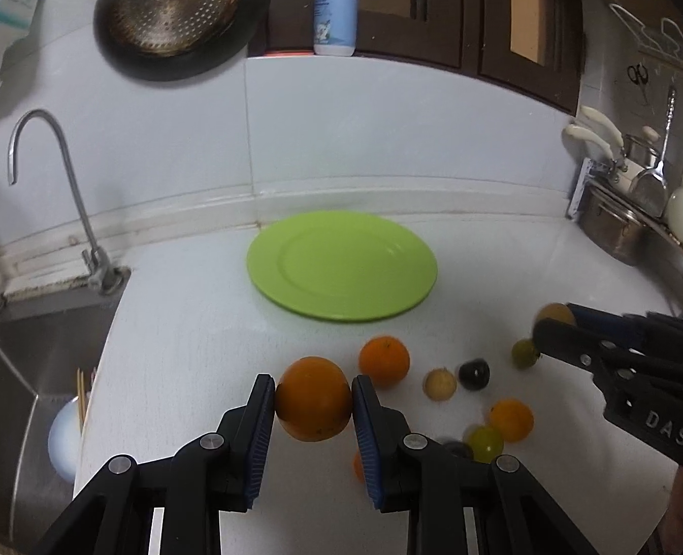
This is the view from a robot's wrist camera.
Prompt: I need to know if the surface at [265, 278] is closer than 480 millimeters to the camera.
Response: yes

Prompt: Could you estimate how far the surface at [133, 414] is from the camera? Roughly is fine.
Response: Roughly 19 centimeters from the viewpoint.

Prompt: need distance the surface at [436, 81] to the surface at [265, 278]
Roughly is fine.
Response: About 38 centimeters, straight-line.

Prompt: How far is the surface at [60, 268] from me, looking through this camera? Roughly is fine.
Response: Close to 35 centimeters.

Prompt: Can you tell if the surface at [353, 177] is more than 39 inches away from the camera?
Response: no

